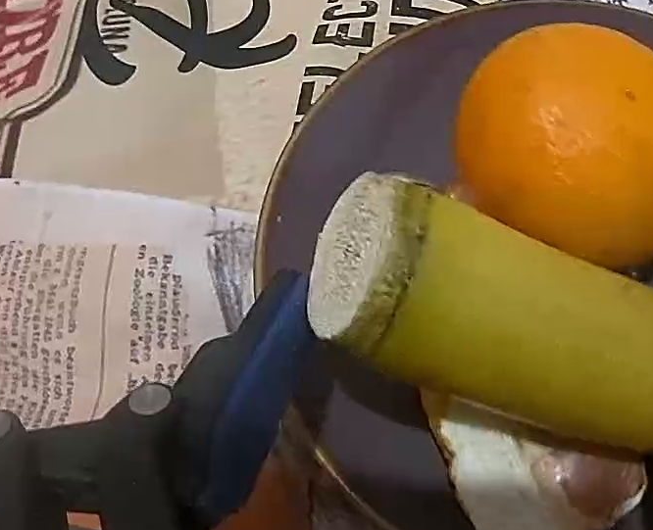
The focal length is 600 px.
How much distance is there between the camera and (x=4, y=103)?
0.705 ft

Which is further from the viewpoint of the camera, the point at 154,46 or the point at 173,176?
the point at 154,46

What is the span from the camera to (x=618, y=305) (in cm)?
10.5

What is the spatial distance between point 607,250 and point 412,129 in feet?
0.255

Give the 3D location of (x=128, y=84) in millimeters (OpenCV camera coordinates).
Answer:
(-77, -61, 212)

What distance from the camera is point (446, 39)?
187mm

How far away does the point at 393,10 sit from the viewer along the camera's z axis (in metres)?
0.226

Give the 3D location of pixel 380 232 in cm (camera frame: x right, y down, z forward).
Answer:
(0.9, -0.5, 10.1)

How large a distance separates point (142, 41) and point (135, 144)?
0.056m

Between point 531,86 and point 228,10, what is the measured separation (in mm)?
173

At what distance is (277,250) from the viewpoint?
0.525ft

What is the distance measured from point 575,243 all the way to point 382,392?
58 millimetres

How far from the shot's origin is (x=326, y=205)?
16.6cm

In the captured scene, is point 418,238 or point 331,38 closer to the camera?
point 418,238

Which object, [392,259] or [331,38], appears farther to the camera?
[331,38]

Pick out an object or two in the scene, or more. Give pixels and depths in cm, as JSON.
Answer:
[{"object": "purple plate", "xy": [361, 117], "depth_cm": 17.7}]

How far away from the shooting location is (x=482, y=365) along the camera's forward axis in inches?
4.09

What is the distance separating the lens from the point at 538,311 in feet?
0.331
